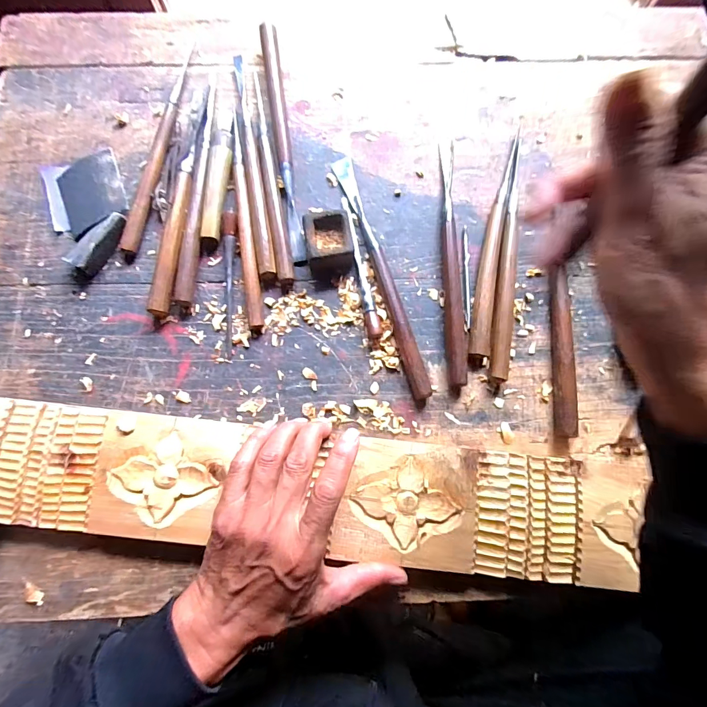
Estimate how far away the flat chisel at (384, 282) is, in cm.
38.4
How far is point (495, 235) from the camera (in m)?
0.383
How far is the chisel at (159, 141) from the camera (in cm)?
40.7
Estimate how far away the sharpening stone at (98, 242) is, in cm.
38.5
